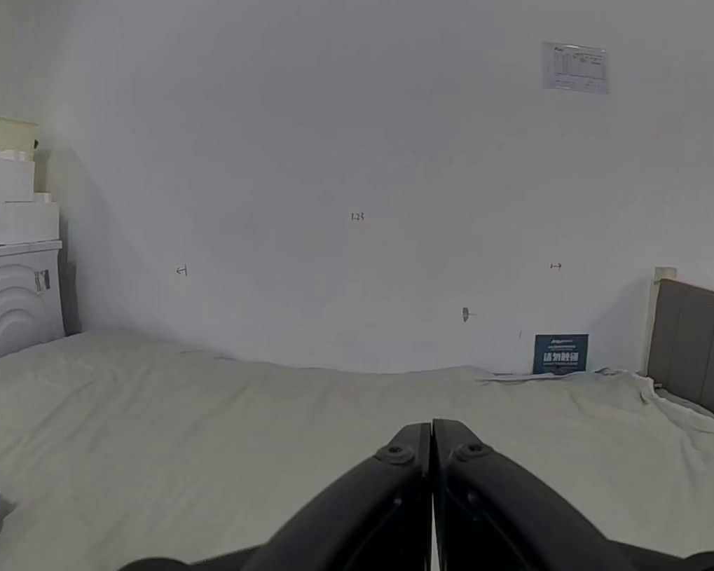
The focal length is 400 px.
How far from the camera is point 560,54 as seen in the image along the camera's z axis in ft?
3.22

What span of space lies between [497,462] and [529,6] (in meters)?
1.38

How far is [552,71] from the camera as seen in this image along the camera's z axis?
1.00 m

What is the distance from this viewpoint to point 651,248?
101.0 cm

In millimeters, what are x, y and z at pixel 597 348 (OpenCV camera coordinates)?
(747, 215, 1092)

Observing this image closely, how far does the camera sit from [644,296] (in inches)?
40.78

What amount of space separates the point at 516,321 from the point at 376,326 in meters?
0.43

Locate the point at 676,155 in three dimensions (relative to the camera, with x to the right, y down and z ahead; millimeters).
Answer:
(1011, -413, 942)

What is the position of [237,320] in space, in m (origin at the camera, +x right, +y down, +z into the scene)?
(-0.406, 0.121, 1.327)

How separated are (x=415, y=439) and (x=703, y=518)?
2.097 feet

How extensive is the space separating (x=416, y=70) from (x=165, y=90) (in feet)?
3.05

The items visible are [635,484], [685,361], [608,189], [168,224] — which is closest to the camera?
[635,484]

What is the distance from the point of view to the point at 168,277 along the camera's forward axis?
137.1cm

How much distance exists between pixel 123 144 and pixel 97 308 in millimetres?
664

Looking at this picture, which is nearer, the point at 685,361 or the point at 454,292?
the point at 685,361

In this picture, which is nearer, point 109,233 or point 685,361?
point 685,361

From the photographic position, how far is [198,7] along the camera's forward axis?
1213 millimetres

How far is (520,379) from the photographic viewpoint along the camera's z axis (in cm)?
104.6

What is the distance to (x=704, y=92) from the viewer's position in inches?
34.39

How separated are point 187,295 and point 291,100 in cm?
75.1

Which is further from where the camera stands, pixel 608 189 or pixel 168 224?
pixel 168 224

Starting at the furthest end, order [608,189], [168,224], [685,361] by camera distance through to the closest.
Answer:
[168,224]
[608,189]
[685,361]

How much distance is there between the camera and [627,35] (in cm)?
91.2
